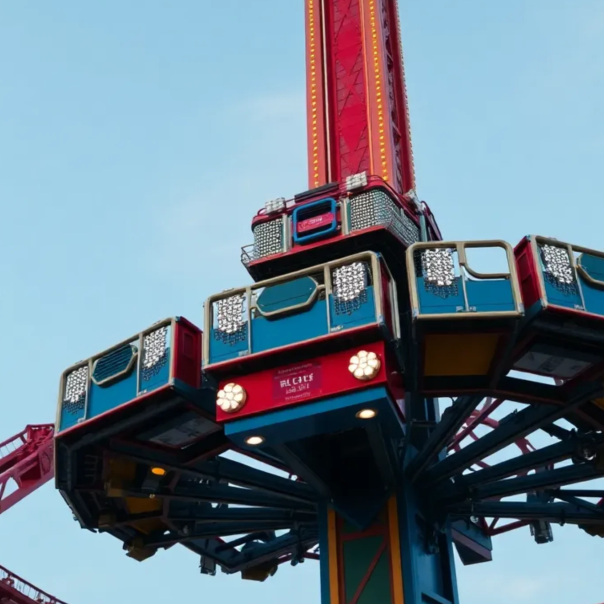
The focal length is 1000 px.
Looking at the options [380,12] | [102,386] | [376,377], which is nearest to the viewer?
[376,377]

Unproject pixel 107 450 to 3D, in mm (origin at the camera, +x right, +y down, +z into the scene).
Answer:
(-5119, 3923, 26492)

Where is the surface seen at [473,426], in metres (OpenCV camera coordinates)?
(5.31, 3.85, 30.87)

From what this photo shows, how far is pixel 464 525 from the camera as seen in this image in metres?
33.0

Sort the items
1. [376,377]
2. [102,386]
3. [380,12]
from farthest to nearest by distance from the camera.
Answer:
[380,12] > [102,386] > [376,377]

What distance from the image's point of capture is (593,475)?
26.7 metres

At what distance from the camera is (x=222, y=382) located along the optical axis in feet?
77.9

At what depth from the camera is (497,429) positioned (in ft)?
83.7

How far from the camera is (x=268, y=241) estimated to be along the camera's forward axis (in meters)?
29.2

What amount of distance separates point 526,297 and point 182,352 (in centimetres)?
846

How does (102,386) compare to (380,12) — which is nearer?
(102,386)

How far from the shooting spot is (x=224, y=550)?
33.2m

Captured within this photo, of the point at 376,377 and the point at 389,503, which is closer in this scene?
the point at 376,377

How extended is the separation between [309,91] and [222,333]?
13003mm

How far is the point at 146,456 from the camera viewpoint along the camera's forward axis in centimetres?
2649

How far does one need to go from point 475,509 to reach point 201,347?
31.7 ft

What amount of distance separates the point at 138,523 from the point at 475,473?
10.1 meters

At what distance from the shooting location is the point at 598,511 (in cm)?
3000

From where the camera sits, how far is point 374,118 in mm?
32681

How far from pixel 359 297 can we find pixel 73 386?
28.2ft

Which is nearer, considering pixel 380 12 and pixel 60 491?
pixel 60 491

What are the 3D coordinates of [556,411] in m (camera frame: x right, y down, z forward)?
(6.23, 2.68, 24.49)

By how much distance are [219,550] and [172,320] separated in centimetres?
1082
